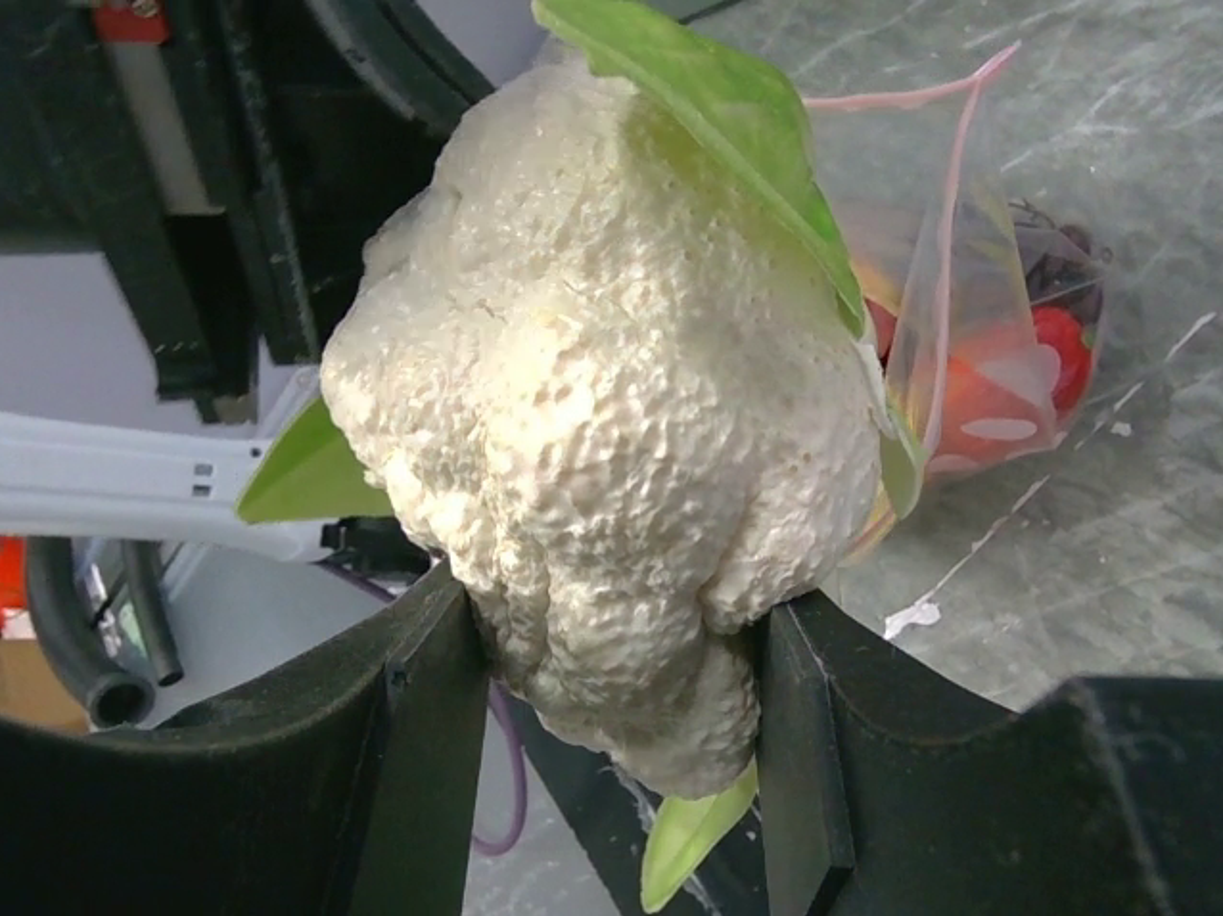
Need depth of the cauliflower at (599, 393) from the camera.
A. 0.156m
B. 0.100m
B. 0.100m
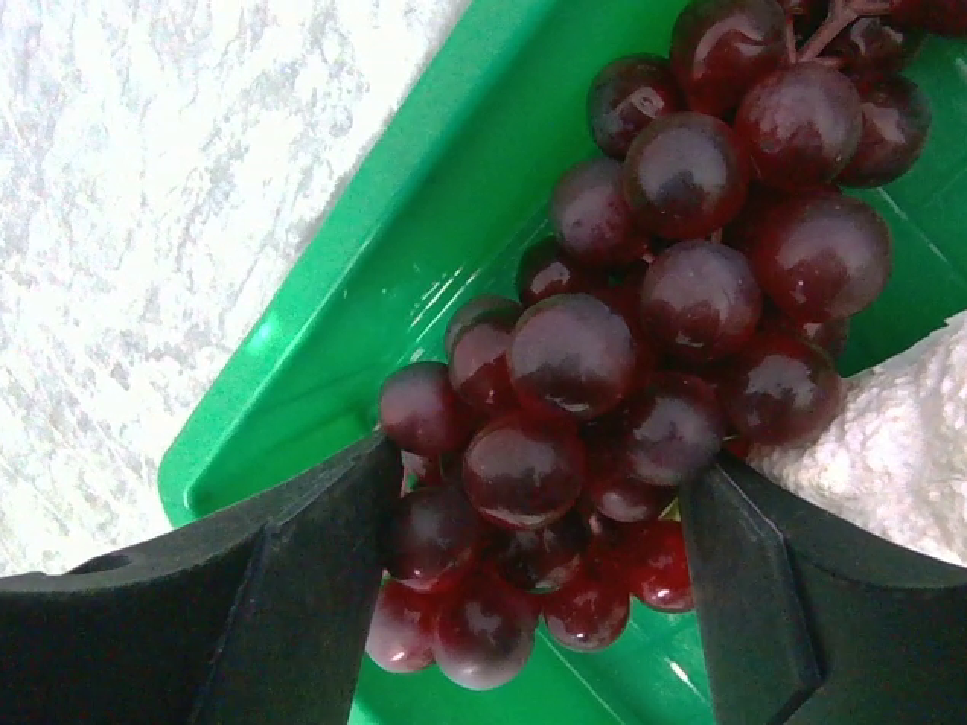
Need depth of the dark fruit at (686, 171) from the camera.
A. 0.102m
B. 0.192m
A. 0.102m
